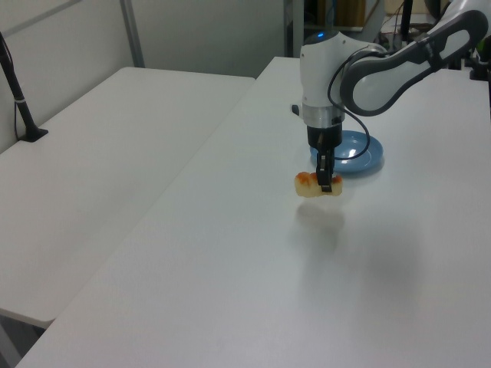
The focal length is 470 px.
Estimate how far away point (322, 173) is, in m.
0.99
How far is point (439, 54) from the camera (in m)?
0.78
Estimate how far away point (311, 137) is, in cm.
98.6
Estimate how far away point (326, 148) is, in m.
0.98
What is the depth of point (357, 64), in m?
0.83
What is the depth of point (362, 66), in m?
0.81
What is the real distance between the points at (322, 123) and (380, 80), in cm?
17.5
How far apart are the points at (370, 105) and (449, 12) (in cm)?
19.4
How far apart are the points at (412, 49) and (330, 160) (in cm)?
30.8
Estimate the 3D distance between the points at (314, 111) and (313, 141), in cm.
7.5
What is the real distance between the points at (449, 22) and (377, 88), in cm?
15.2
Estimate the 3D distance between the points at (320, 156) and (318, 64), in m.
0.20
